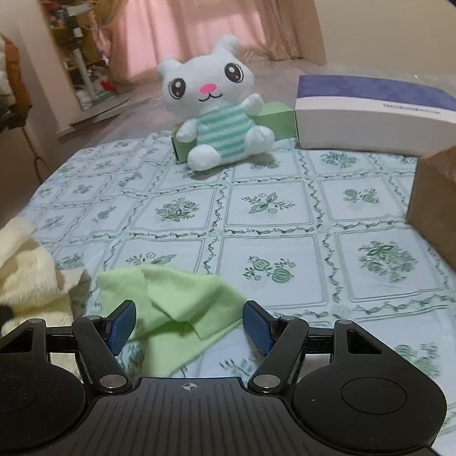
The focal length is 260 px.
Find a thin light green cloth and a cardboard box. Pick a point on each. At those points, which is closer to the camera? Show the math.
Thin light green cloth: pixel (185, 310), depth ≈ 15.4 cm
Cardboard box: pixel (356, 113), depth ≈ 25.3 cm
Comparison: 15.4 < 25.3
Closer to the camera: thin light green cloth
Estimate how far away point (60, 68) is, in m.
1.241
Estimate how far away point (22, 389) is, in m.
0.046
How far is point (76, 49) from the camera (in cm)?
108.5
